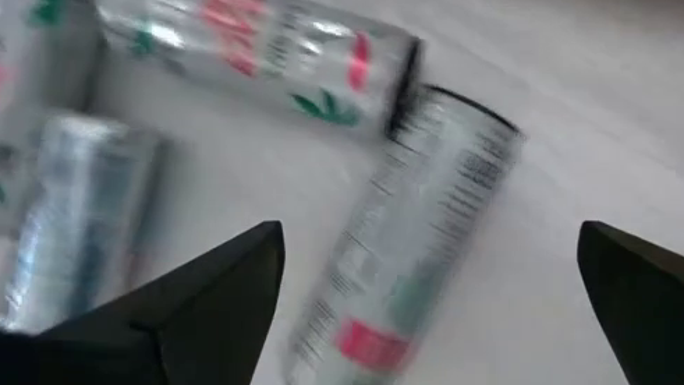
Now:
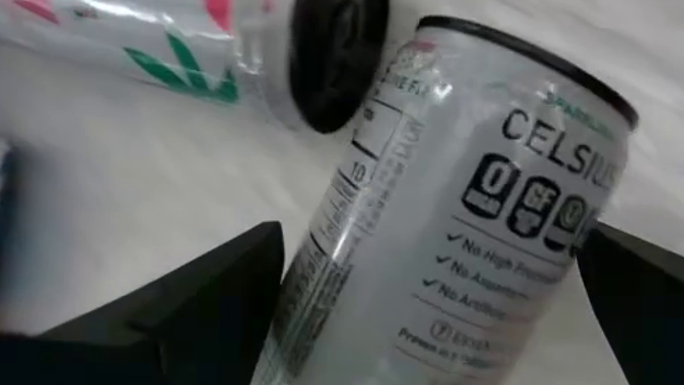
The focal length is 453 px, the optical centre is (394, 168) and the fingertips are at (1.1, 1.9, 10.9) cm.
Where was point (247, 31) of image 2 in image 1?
[369, 94]
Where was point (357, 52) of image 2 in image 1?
[403, 101]
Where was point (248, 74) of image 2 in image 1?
[366, 113]
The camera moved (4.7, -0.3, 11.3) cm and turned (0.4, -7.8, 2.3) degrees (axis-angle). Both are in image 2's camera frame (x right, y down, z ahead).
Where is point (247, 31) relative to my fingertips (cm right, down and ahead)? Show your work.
Match in image 1: (369, 94)
Lens distortion: small
With the camera's turn undone = (369, 94) rotated by (-0.4, 7.8, -2.3) degrees = (428, 97)
Parallax in x = 428 - 247 = 181 px
Pixels from centre = 428 - 394 = 34 px
Depth = (focal length × move right - pixels from centre × move ahead) / parallax = (453 × 4.7 - 34 × 11.3) / 181 = (2129.1 - 384.2) / 181 = 1744.9 / 181 = 9.6 cm
Right of the camera = (x - centre x) × depth / focal length = (247 - 394) × 9.6 / 453 = -3.1 cm
Down from the camera = (y - centre y) × depth / focal length = (31 - 168) × 9.6 / 453 = -2.9 cm
Offset = (right, down, depth) - fingertips = (-3.1, -2.9, 9.6) - (1.1, 1.9, 10.9) = (-4.2, -4.8, -1.3) cm
Would the fingertips close on that exact spot? no
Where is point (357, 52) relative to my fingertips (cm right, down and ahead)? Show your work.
Match in image 1: (403, 101)
Lens distortion: small
With the camera's turn undone = (403, 101) rotated by (-0.4, 7.8, -2.3) degrees = (463, 102)
Parallax in x = 463 - 357 = 106 px
Pixels from centre = 463 - 394 = 69 px
Depth = (focal length × move right - pixels from centre × move ahead) / parallax = (453 × 4.7 - 69 × 11.3) / 106 = (2129.1 - 779.7) / 106 = 1349.4 / 106 = 12.7 cm
Right of the camera = (x - centre x) × depth / focal length = (357 - 394) × 12.7 / 453 = -1.0 cm
Down from the camera = (y - centre y) × depth / focal length = (52 - 168) × 12.7 / 453 = -3.3 cm
Offset = (right, down, depth) - fingertips = (-1.0, -3.3, 12.7) - (1.1, 1.9, 10.9) = (-2.1, -5.2, 1.8) cm
Would the fingertips close on that exact spot? no
